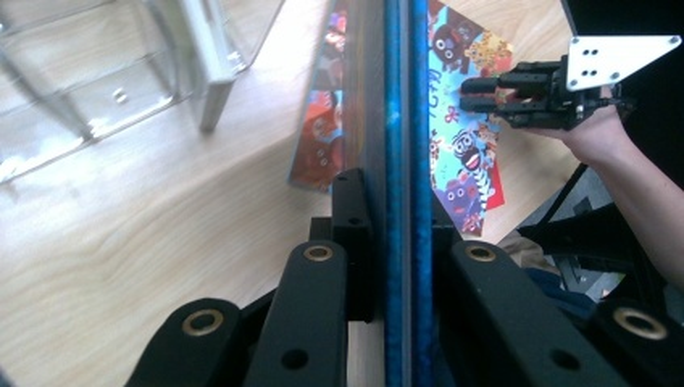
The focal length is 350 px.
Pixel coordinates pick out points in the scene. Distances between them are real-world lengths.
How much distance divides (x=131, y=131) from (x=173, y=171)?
0.049 m

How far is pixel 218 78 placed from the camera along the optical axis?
0.695 feet

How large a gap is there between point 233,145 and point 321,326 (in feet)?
1.028

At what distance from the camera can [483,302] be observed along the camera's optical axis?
0.201ft

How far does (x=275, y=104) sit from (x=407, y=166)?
314 mm

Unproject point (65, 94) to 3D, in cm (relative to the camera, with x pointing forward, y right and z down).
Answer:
(29.0, -23.1, -8.3)

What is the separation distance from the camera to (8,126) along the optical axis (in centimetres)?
27.5

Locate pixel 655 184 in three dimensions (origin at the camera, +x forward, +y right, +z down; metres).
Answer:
(0.385, 0.348, -0.010)

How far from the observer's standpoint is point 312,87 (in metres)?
0.357

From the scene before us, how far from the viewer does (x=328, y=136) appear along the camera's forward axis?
0.361 meters

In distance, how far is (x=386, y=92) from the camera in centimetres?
7.3

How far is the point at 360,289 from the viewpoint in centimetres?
8.6

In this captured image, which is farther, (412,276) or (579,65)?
(579,65)

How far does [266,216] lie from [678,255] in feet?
1.530

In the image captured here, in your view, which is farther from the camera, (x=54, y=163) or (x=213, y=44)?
(x=54, y=163)

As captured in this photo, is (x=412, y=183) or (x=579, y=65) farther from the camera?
(x=579, y=65)

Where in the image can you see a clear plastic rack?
[99, 89]

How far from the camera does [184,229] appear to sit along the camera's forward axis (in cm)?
32.4
